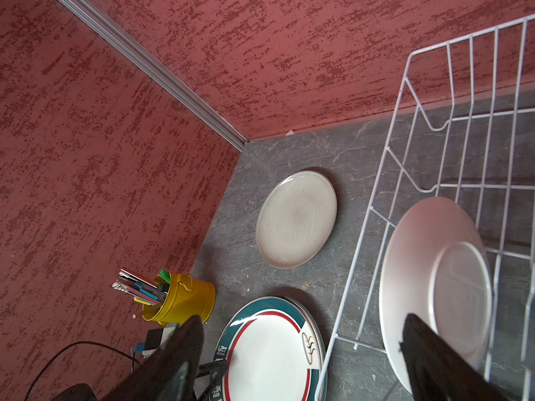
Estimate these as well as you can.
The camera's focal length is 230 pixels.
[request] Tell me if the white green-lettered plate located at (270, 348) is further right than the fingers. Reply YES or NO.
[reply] NO
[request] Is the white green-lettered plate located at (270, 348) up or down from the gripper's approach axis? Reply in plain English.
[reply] To aim directly at the white green-lettered plate located at (270, 348), the end effector must shift, in its own frame, down.
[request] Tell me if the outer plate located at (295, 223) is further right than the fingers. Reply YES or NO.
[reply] NO
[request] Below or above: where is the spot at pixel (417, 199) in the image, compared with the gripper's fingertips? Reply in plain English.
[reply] The spot at pixel (417, 199) appears above the gripper's fingertips in the image.
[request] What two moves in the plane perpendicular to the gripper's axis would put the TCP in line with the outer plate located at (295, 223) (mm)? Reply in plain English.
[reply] In the gripper's own frame, pointing the fingers straight at the outer plate located at (295, 223) calls for a shift of 13 millimeters to the left and 171 millimeters down.
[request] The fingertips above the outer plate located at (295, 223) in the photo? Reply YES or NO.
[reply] NO.
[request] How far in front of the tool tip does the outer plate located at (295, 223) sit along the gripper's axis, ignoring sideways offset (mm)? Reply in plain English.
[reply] The approach depth from the fingertips to the outer plate located at (295, 223) is about 353 millimeters.
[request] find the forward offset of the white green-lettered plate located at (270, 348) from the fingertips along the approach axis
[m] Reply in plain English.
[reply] In the pointing direction, the distance still to close between the jaws and the white green-lettered plate located at (270, 348) is 0.188 meters.
